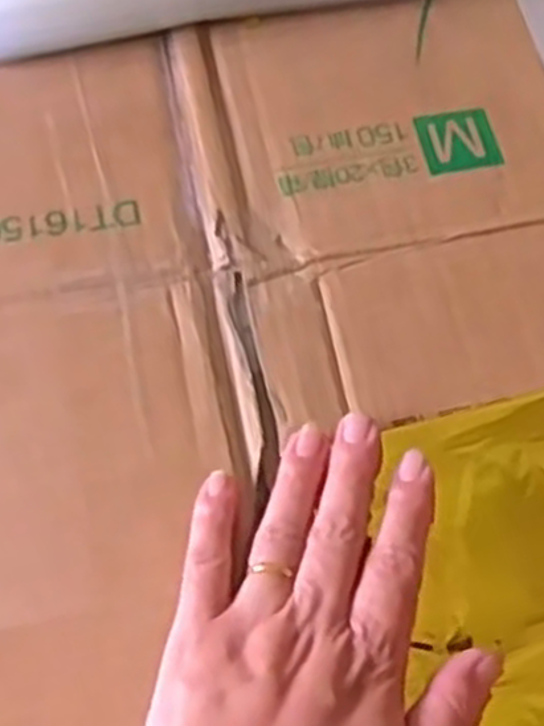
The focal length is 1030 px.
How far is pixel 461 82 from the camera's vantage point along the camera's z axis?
0.469 metres

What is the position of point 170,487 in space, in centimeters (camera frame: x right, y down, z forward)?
(-3.6, 4.6, 38.1)

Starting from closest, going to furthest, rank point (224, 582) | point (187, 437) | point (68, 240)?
point (224, 582)
point (187, 437)
point (68, 240)

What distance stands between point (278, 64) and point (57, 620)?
0.868ft

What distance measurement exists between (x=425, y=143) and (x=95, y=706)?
26.7 cm

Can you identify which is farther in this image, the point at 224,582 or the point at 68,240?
the point at 68,240

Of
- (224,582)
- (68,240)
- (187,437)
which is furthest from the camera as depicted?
(68,240)

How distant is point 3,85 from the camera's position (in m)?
0.481

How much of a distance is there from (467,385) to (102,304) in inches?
5.81

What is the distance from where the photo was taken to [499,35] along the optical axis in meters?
0.483

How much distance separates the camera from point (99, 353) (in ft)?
1.340

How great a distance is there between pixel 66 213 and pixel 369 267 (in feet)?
0.419

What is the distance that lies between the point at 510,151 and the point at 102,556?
242mm

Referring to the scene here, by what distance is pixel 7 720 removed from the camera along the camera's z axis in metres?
0.349

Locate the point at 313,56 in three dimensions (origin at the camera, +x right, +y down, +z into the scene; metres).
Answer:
(0.020, -0.140, 0.481)

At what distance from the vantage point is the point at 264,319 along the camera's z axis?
1.361 ft

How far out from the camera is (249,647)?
0.328 metres

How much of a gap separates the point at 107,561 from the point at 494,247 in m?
0.199

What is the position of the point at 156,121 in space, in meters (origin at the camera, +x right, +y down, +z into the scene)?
(-0.049, -0.106, 0.468)

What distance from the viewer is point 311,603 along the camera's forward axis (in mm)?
337

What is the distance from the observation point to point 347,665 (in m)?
0.322

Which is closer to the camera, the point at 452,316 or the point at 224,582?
the point at 224,582
